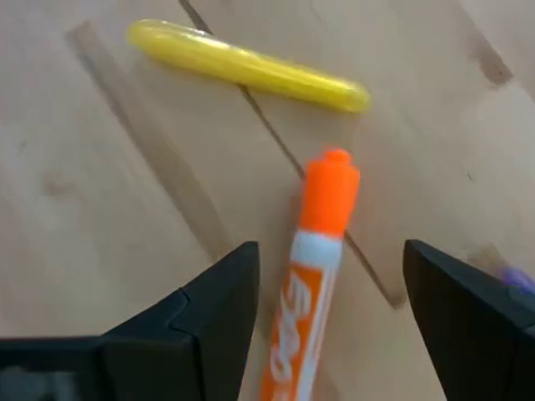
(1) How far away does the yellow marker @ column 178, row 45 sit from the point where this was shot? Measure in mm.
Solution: About 130mm from the camera.
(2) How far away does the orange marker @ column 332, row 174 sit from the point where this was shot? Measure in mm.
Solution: About 121mm from the camera.
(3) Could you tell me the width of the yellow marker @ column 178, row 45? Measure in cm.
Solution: About 1.2cm.
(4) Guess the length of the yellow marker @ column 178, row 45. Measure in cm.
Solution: Probably 9.2cm.
